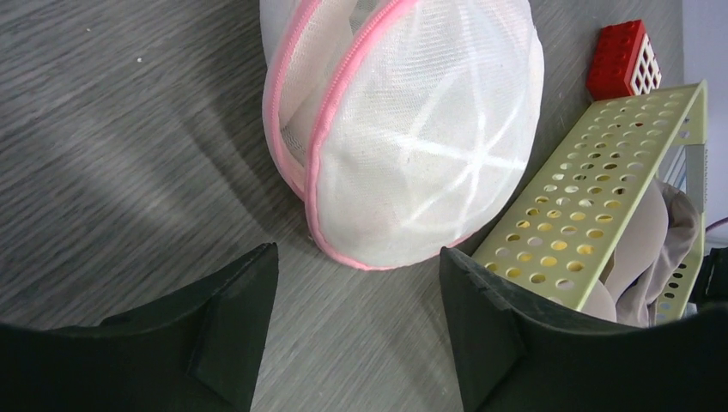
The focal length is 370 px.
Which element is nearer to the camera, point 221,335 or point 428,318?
point 221,335

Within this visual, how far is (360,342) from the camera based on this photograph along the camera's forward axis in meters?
0.210

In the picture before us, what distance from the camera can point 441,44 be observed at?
131mm

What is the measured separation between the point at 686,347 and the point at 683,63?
731 mm

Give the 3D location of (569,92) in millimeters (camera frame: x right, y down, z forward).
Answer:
(186, -105, 333)

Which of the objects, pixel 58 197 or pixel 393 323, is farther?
pixel 393 323

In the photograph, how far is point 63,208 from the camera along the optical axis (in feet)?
0.392

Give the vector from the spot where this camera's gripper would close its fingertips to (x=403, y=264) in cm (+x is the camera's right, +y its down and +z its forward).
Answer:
(2.2, 1.0, 3.5)

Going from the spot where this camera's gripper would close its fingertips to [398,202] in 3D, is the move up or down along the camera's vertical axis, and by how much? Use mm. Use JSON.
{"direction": "up", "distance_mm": 20}

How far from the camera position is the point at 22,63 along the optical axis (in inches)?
4.32

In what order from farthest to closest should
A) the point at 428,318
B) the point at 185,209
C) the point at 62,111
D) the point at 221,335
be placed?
the point at 428,318
the point at 185,209
the point at 62,111
the point at 221,335

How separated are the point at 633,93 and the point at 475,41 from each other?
295mm

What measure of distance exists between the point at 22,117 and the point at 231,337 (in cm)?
9.3

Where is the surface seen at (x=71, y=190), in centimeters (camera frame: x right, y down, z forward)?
(-9.6, -0.6, 12.0)

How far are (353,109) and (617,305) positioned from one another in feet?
1.126

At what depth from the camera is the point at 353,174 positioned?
135mm

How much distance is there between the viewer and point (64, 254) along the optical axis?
121mm

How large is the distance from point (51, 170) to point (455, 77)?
141 mm

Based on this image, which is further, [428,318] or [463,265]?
[428,318]

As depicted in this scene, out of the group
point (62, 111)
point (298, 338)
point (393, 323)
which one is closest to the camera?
point (62, 111)

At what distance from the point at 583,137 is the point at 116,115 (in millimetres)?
336

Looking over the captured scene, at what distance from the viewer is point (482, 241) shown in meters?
0.272

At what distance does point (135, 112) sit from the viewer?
0.422ft

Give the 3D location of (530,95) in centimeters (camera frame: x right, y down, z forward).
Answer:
(8.1, -5.4, 17.8)

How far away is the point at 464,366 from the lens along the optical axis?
112mm

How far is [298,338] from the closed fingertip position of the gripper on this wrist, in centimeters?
6.5

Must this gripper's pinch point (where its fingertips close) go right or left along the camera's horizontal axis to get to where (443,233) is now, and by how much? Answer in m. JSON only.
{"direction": "right", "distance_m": 0.040}
